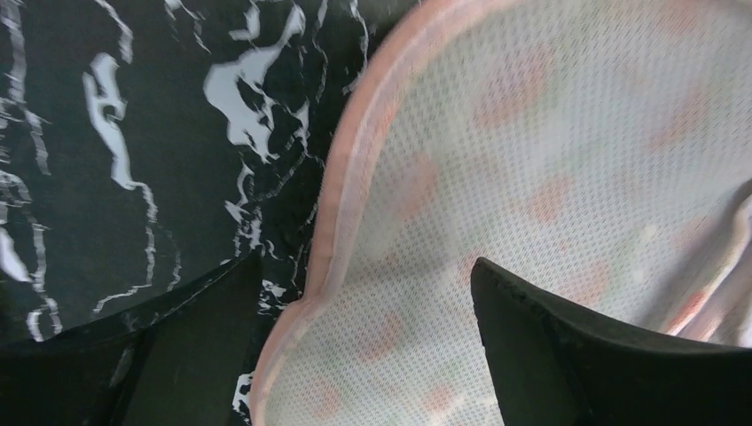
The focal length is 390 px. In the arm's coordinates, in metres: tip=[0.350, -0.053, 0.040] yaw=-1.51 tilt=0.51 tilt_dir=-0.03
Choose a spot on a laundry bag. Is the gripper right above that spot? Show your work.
Laundry bag: pixel (541, 148)
Where the gripper would land: (363, 252)
Gap right in the image ~ 0.075 m
Gap up in the image ~ 0.041 m
Image right, in the arm's axes = (cos(yaw), sin(yaw)) = (cos(-1.51), sin(-1.51)) = (0.061, -0.998)
Image up, in the arm's axes = (-sin(yaw), cos(yaw)) = (0.998, 0.061)
Move = gap right * image right + gap up * image up = 0.075 * (0.061, -0.998) + 0.041 * (0.998, 0.061) = (0.045, -0.072) m
Target = tip + move = (0.350, -0.053) + (0.045, -0.072) = (0.395, -0.125) m
Distance to move = sqrt(0.045**2 + (-0.072)**2) = 0.085 m
Lined up (within 0.02 m)? 0.085 >= 0.02, so no
